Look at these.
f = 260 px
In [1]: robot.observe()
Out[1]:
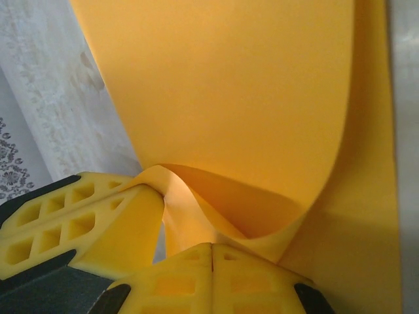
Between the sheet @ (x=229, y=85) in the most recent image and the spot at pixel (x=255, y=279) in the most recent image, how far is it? approximately 2.0 inches
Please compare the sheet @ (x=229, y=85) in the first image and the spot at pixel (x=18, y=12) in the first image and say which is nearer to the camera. the sheet @ (x=229, y=85) in the first image
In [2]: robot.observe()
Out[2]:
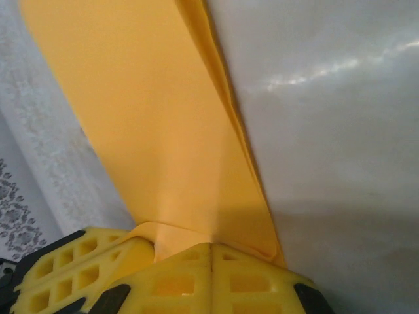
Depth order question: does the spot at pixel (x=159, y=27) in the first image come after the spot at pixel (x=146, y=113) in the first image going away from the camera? nope
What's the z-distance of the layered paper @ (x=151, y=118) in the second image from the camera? approximately 3.2 inches
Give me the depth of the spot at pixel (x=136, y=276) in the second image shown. approximately 2.7 inches
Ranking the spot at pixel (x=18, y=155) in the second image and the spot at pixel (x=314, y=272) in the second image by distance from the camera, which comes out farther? the spot at pixel (x=18, y=155) in the second image
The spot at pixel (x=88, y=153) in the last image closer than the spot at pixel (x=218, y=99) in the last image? nope
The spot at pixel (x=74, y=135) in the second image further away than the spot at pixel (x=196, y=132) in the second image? yep
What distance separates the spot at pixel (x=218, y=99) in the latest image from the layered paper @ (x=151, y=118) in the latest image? approximately 1.2 inches
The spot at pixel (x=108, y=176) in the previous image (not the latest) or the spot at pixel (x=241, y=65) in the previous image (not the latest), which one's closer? the spot at pixel (x=241, y=65) in the previous image (not the latest)
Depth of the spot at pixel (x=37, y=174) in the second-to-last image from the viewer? approximately 22.9 inches
